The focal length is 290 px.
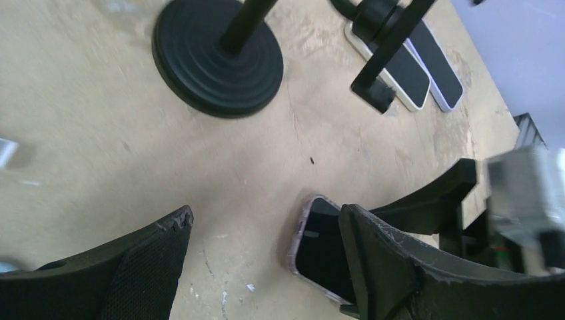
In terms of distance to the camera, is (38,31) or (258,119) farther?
(258,119)

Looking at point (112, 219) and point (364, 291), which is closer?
point (364, 291)

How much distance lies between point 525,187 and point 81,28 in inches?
10.89

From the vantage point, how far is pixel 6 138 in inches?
6.38

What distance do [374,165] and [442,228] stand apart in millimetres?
102

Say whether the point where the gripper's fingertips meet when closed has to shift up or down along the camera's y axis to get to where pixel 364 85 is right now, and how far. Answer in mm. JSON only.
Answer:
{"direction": "up", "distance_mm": 67}

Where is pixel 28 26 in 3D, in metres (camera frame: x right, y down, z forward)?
(-0.163, -0.086, 0.179)

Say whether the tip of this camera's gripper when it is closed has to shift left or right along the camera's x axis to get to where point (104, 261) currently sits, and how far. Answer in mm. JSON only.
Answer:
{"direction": "left", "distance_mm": 43}

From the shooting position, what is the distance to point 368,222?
12.2 centimetres

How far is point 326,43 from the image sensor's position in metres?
0.328

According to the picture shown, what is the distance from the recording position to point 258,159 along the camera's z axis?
248 millimetres

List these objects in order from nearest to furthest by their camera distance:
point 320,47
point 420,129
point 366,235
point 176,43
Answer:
point 366,235
point 176,43
point 320,47
point 420,129

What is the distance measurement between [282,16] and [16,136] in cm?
24.7

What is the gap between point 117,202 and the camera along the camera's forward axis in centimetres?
18.4

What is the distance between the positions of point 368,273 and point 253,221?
0.422 ft

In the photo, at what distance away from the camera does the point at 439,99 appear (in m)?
0.426

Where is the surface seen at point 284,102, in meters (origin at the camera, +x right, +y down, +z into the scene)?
(-0.002, -0.058, 0.277)

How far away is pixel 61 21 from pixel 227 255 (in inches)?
7.74

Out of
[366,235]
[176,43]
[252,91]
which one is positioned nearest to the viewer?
[366,235]

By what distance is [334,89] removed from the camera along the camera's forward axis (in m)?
0.317

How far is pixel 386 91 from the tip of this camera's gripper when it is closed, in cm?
9.2

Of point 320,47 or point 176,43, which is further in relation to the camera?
point 320,47

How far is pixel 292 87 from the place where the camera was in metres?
0.286

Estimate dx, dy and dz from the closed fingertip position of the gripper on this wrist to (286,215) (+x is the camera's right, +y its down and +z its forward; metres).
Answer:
(0.007, 0.021, 0.102)

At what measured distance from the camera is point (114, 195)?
0.185 meters

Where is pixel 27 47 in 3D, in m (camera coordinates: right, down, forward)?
(-0.161, -0.072, 0.177)

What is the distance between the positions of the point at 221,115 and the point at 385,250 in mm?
174
